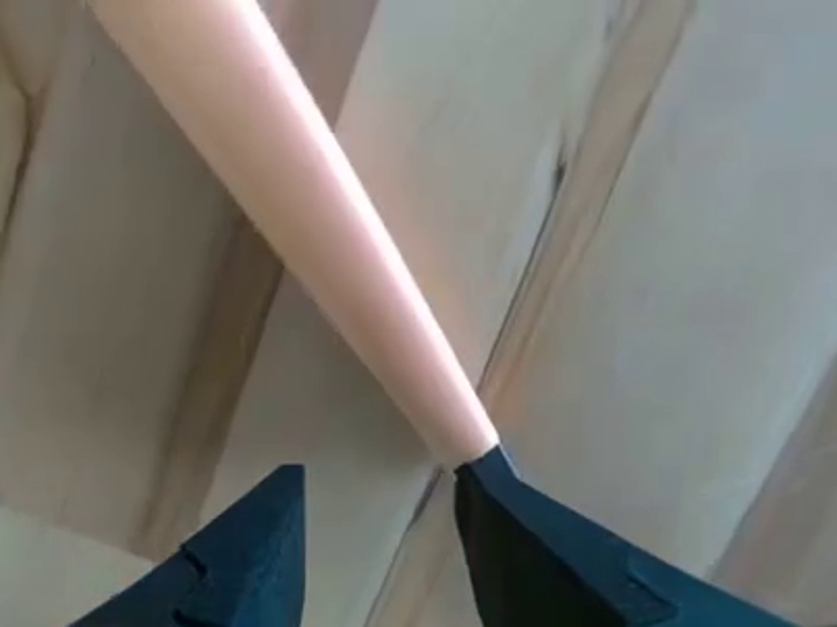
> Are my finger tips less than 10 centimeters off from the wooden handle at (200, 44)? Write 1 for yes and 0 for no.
1
